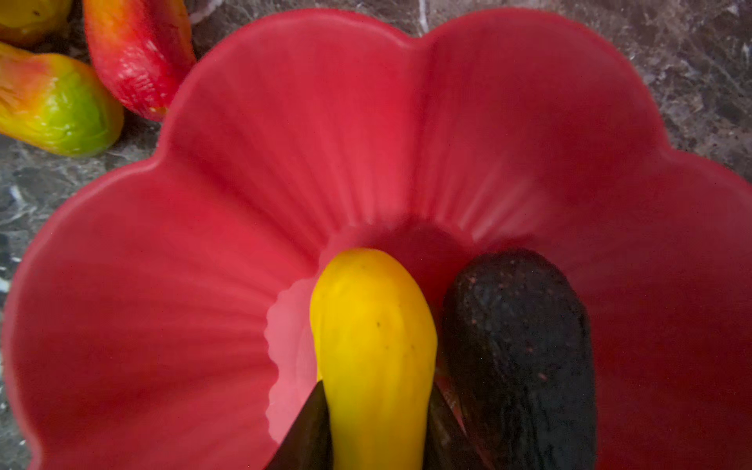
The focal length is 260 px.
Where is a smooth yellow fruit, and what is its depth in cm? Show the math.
Pixel: (372, 325)
Edges: (317, 368), (436, 352)
Size in pixels = sqrt((436 - 317)**2 + (368 - 352)**2) = 120 px
Real size ~ 3.8 cm
Distance = focal length * real size / size in pixels = 260 * 3.8 / 120 = 8.2 cm
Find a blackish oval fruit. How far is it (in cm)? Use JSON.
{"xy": [517, 346], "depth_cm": 8.9}
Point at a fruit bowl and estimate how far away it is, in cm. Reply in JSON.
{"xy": [183, 285], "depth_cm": 10.2}
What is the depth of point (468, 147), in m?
0.109
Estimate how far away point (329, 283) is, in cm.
9.6
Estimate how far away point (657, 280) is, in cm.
10.0
